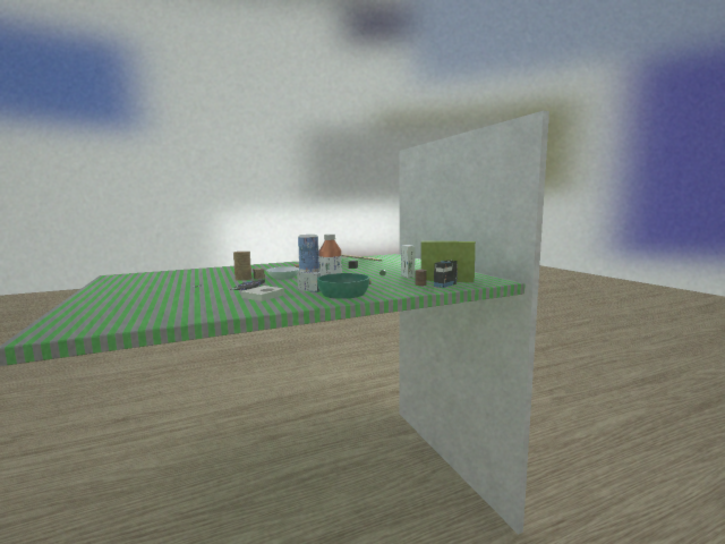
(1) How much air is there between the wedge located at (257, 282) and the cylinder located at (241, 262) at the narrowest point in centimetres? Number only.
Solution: 3
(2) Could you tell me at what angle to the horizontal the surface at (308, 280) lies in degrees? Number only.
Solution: 90
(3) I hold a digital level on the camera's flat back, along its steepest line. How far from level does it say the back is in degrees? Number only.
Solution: 80
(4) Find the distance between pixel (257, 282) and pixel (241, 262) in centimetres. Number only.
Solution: 11
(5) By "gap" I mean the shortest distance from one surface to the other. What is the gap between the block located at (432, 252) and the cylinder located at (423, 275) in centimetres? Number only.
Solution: 5
